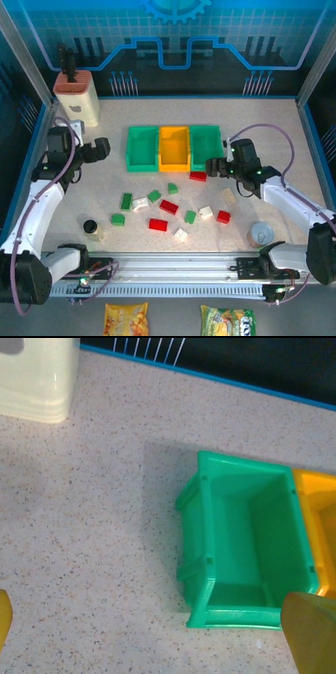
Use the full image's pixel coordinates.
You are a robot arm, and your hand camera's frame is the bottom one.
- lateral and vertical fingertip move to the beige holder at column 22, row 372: 133mm to the left and 68mm up
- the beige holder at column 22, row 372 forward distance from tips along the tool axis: 253mm
